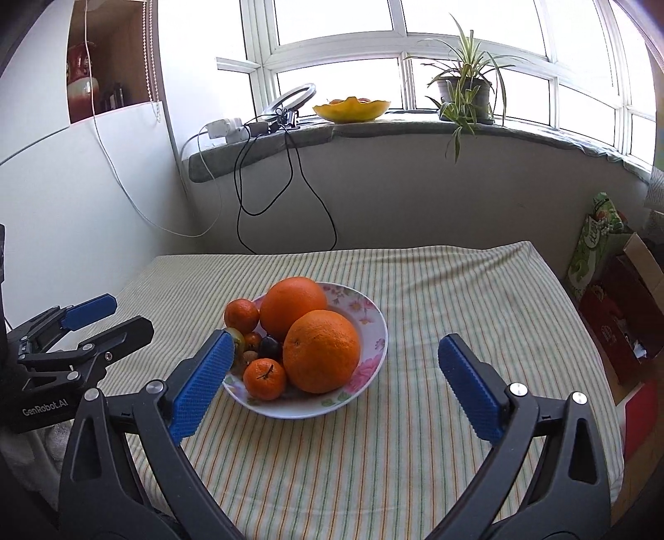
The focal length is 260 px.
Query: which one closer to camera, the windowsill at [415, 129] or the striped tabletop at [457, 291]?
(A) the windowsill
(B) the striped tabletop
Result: B
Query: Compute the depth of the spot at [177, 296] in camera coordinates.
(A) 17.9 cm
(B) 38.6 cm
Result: B
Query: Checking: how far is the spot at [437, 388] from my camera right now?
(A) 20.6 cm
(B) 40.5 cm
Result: A
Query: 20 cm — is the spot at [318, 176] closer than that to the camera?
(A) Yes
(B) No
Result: B
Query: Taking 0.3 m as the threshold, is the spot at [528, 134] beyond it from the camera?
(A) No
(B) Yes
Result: B
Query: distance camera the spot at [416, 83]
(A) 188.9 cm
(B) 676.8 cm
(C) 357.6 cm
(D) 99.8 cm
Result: D
